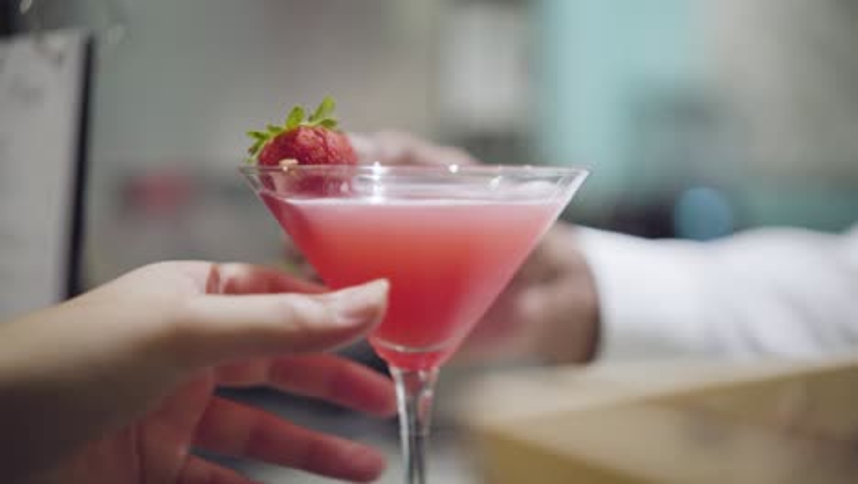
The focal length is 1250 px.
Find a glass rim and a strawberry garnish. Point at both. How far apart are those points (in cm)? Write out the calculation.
Glass rim: at (422, 171), depth ~ 37.5 cm
Strawberry garnish: at (303, 140), depth ~ 36.3 cm
Difference across the image ~ 3.5 cm
Depth difference = 37.5 - 36.3 = 1.2 cm
Distance = sqrt(difference across the image**2 + depth difference**2) = sqrt(3.5**2 + 1.2**2) = 3.7 cm
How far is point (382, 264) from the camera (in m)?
0.386
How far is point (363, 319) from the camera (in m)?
0.314
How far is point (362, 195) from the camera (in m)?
0.374
